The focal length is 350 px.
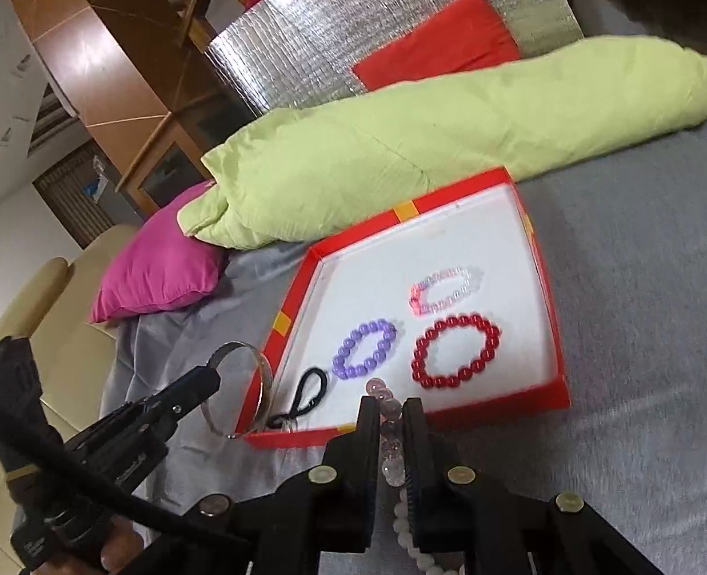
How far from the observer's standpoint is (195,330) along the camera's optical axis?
0.668m

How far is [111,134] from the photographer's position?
0.929 metres

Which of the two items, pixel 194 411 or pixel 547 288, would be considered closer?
pixel 547 288

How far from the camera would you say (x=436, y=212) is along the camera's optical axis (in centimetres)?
38.6

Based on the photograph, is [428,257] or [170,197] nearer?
[428,257]

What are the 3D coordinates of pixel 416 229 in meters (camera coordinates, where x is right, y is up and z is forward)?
(0.071, 0.067, 0.391)

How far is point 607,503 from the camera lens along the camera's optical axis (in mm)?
109

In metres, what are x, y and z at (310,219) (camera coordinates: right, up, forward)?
(-0.061, 0.096, 0.488)

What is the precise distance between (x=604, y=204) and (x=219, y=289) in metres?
0.672

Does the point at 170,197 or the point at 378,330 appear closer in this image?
the point at 378,330

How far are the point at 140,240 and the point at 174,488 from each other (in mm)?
608

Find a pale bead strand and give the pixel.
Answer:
[388,425]

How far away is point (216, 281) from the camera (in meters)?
0.637

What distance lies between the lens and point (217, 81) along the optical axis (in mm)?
991

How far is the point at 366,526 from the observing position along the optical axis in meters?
0.065

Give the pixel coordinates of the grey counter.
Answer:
(695, 368)

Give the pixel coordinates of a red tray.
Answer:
(548, 312)

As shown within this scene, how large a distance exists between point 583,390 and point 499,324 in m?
0.079

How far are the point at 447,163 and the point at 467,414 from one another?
0.974ft

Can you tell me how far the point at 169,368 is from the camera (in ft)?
1.985
